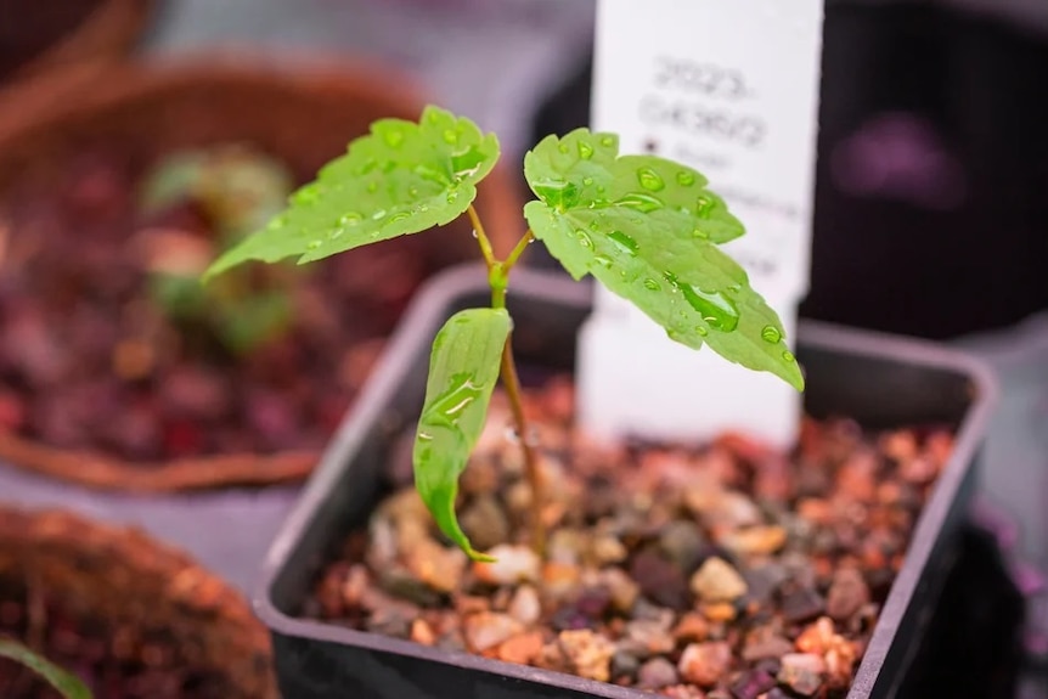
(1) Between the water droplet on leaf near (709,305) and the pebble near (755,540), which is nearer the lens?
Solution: The water droplet on leaf.
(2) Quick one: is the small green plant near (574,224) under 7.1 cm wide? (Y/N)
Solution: Y.
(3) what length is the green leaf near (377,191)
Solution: 3.3 cm.
